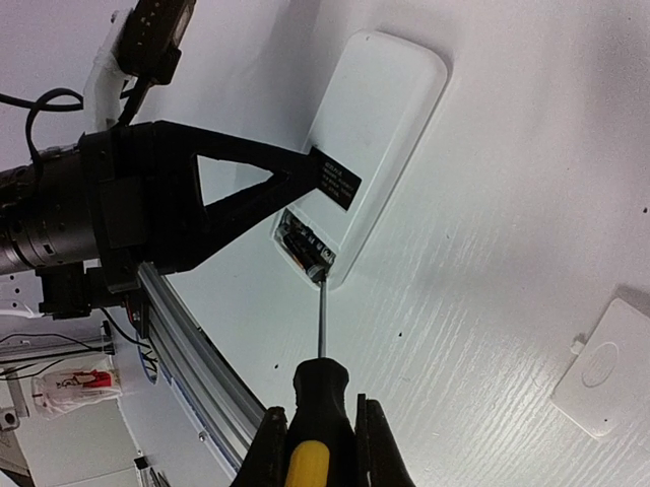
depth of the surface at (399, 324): 16.2 centimeters
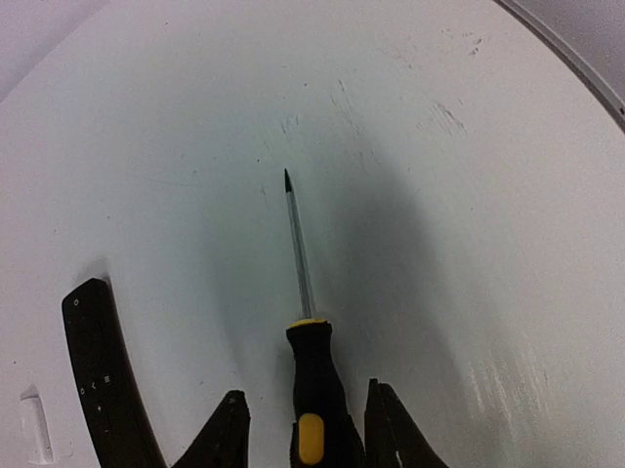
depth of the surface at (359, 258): 13.9 centimeters
